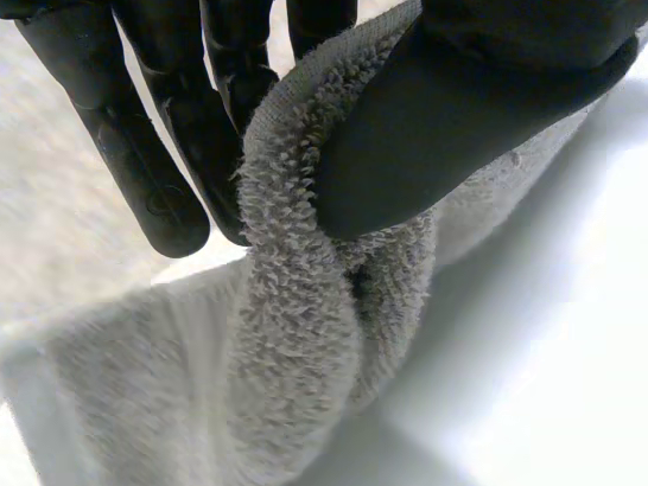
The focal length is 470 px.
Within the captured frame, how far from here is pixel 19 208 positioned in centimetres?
53.7

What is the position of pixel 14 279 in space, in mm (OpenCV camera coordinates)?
(-373, 44, 541)

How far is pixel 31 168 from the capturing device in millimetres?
540

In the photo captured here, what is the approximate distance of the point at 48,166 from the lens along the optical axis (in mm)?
549

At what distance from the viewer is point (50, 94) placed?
54.4cm

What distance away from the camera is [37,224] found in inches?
21.60

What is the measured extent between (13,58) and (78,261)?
24.8 cm

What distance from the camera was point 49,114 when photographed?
1.787 ft

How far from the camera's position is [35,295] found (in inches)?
21.80

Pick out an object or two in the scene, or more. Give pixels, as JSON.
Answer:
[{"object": "towel", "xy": [315, 317]}]

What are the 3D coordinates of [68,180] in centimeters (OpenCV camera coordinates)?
(-31.7, -7.7, 56.3)

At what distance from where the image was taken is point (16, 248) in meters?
0.539
